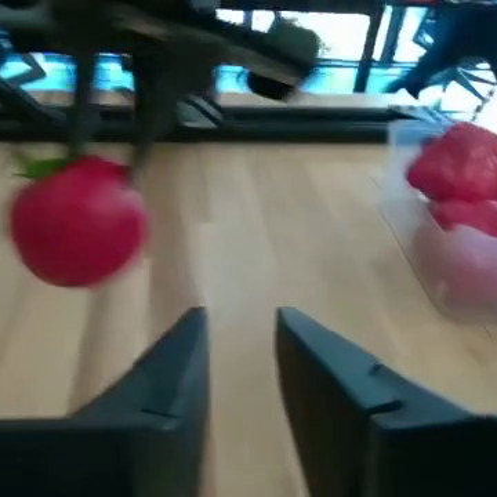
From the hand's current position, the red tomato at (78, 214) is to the left.
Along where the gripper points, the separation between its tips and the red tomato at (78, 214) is 0.10 m.
